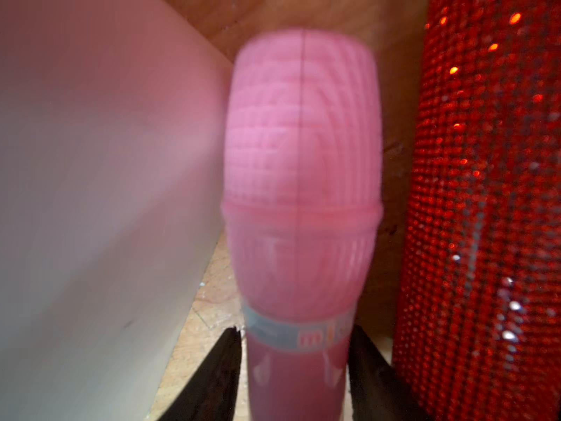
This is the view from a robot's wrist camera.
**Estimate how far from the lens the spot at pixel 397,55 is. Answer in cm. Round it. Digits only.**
8

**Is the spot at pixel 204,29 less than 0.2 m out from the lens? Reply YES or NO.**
YES.

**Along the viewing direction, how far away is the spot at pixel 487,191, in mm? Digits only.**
56

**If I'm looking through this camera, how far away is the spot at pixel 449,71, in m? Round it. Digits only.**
0.06

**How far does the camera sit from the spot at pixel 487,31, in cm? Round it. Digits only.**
5

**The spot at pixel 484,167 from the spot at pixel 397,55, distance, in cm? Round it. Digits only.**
5

